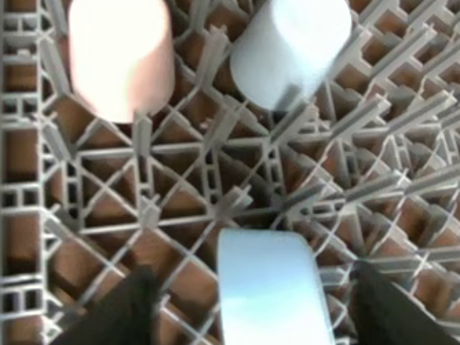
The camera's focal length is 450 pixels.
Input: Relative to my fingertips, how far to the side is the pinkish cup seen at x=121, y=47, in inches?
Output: left: 3 in
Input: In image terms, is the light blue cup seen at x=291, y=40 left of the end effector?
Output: nope
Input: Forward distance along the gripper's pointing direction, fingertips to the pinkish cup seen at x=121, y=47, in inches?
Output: 7 in
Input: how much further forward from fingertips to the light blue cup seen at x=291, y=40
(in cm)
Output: 23 cm
